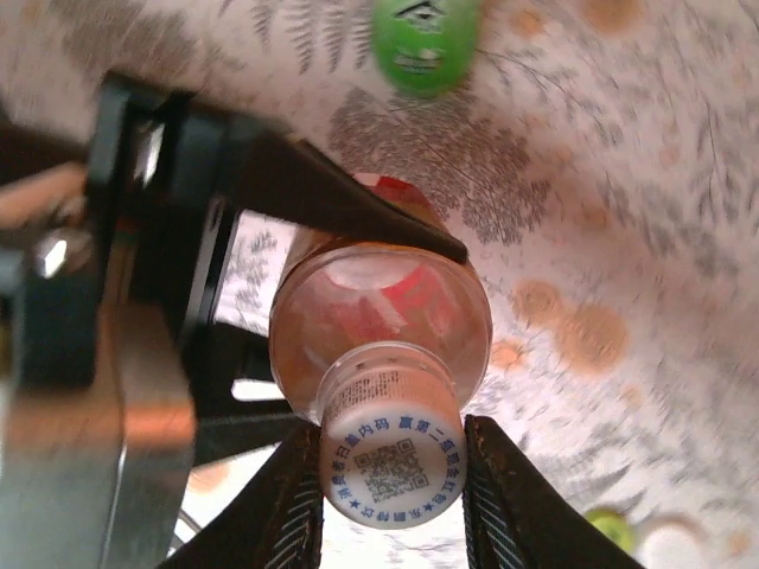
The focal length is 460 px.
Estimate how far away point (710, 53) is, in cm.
29.9
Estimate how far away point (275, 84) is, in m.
0.313
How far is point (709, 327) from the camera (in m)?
0.290
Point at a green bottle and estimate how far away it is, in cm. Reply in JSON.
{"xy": [422, 38], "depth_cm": 24.2}
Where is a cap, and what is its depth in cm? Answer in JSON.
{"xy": [394, 445], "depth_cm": 8.5}
